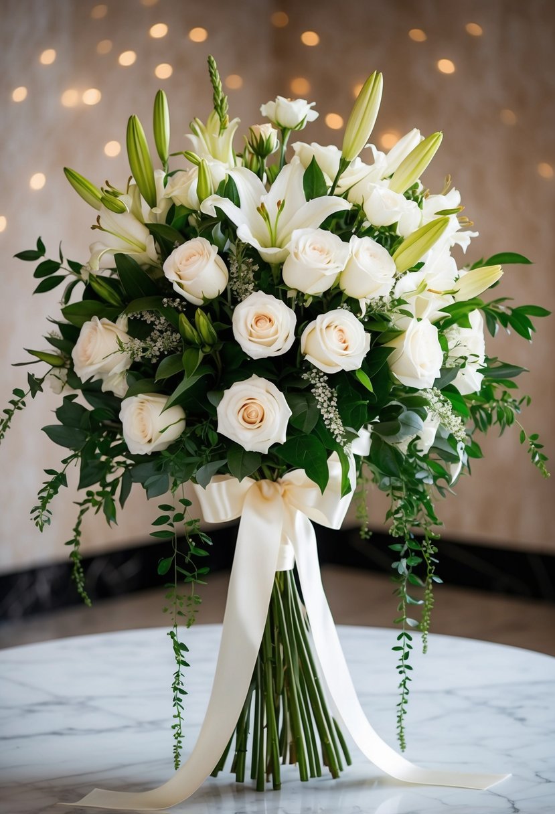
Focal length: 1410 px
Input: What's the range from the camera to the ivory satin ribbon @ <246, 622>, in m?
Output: 1.34
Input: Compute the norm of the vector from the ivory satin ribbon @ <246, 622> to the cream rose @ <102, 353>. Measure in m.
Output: 0.29
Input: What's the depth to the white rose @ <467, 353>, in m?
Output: 1.39
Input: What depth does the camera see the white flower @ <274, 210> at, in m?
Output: 1.29
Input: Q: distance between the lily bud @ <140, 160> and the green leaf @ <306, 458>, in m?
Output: 0.33
